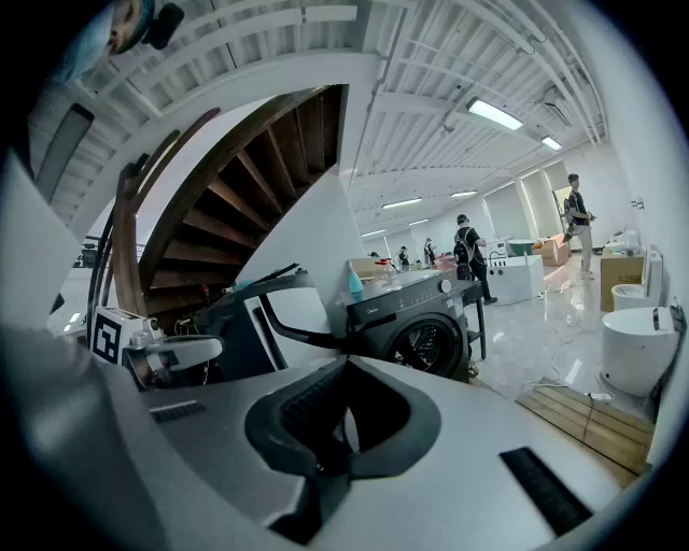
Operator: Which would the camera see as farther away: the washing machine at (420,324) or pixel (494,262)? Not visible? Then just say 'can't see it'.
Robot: pixel (494,262)
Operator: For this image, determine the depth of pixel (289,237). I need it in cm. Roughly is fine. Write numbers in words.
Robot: two hundred one centimetres
